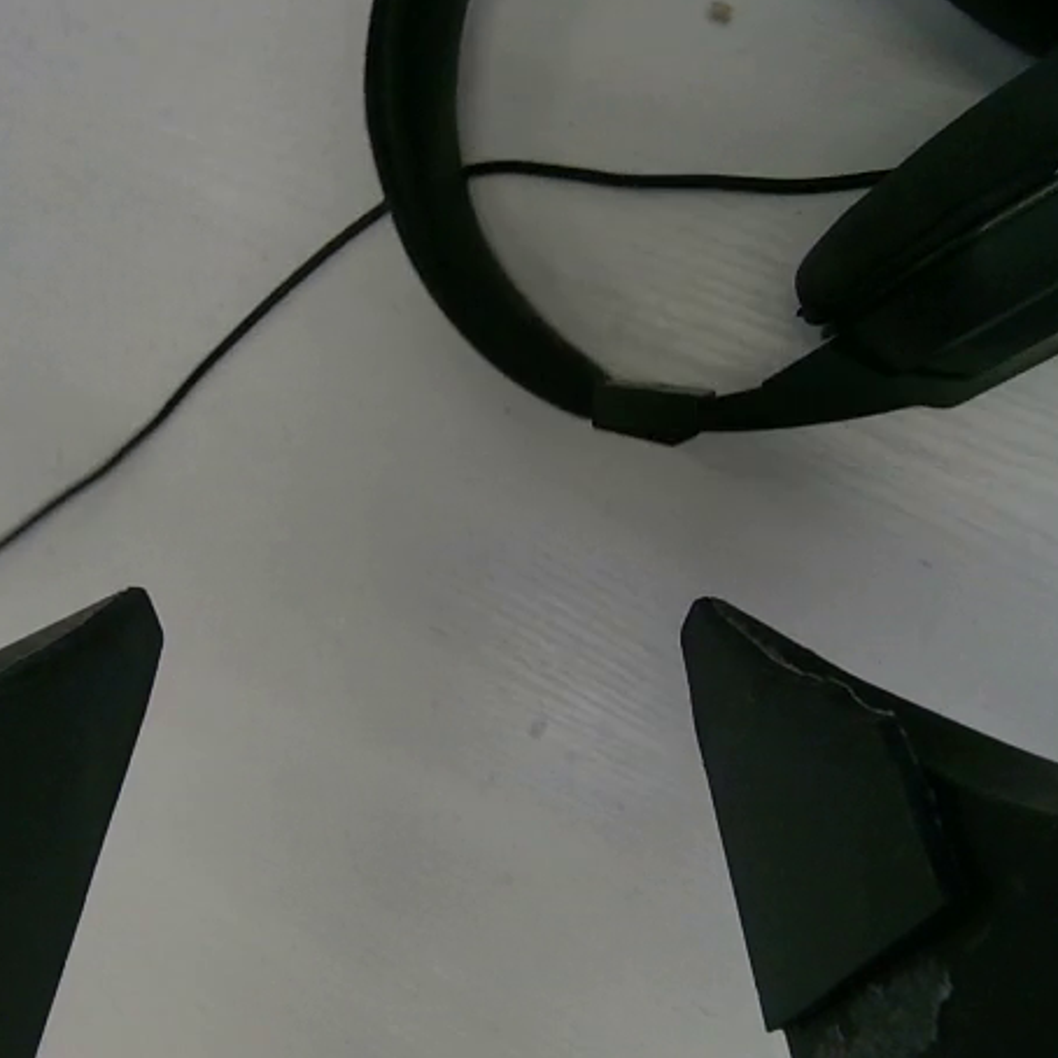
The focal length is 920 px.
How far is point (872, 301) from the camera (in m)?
0.172
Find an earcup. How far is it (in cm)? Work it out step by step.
Location: (1003, 152)
Edge pixels: (973, 107), (1031, 192)
Apparent size = √((1031 - 973)² + (192 - 107)²) = 103 px
Physical size ≈ 1.8 cm
Distance from the camera = focal length · physical size / apparent size = 920 · 1.8 / 103 = 16.1 cm
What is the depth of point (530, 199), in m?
0.247
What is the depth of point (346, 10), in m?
0.256
